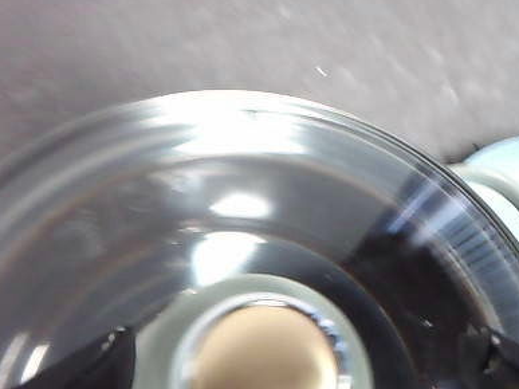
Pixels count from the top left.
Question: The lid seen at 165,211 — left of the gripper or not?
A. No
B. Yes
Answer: B.

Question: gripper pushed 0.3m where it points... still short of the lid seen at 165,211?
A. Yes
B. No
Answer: B.

